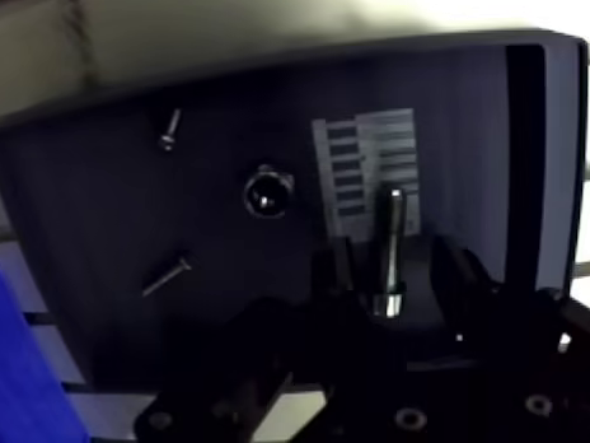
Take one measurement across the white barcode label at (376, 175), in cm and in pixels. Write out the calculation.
Actual size ≈ 3.5 cm
Opposite edges: (320, 183), (416, 170)
Size in the image = √((416 − 320)² + (183 − 170)²) = 97 px
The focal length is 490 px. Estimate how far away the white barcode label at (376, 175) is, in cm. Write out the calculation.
Distance from the camera = focal length × actual size / size in the image = 490 × 3.5 / 97 = 17.7 cm
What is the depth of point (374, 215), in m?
0.183
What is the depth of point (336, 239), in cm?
17.9
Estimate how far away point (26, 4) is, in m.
0.156
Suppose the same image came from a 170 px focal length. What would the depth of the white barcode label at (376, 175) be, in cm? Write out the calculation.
Distance from the camera = focal length × actual size / size in the image = 170 × 3.5 / 97 = 6.1 cm
